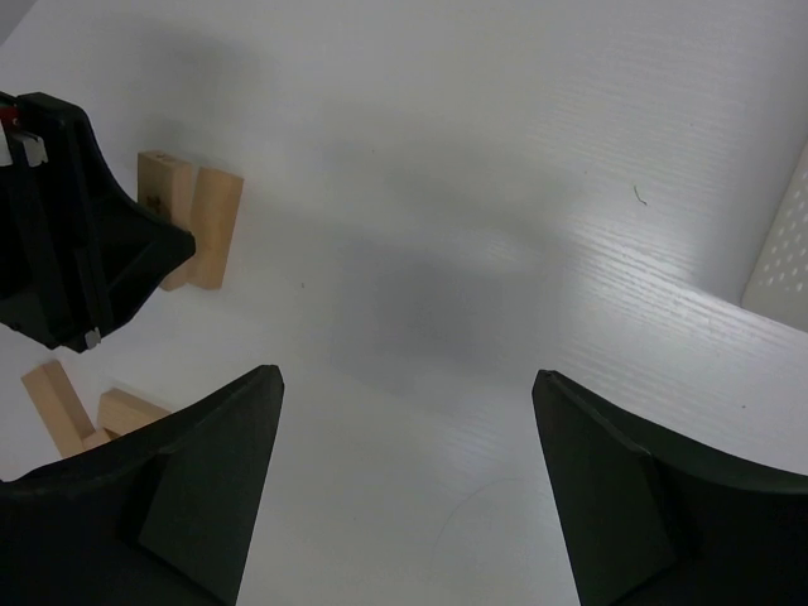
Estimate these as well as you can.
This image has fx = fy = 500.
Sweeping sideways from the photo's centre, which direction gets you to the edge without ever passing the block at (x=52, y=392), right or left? right
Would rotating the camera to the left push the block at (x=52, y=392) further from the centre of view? no
